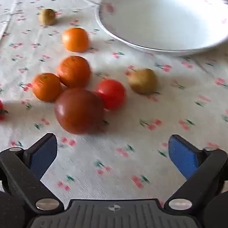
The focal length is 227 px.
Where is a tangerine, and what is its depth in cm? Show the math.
Location: (46, 87)
Opposite edges: (37, 98), (56, 75)
Size in the image = √((56 - 37)² + (98 - 75)²) = 30 px
True size ≈ 2.8 cm
Depth = focal length × true size / size in the image = 227 × 2.8 / 30 = 21.2 cm
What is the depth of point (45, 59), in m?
0.261
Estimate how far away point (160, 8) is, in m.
0.307
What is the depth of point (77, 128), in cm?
17.2
